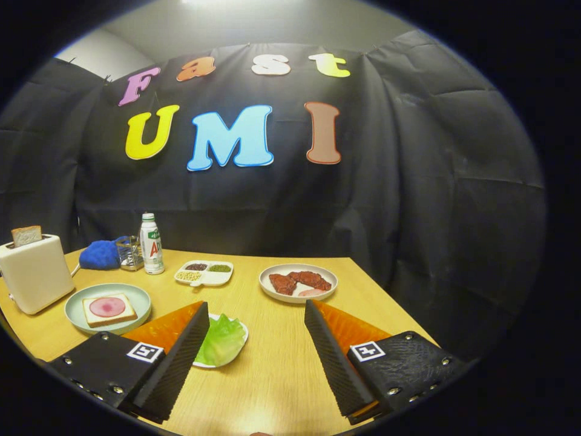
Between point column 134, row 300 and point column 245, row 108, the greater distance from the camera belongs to point column 245, row 108.
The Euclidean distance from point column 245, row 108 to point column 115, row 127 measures 0.578m.
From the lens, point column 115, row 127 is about 0.497m away.
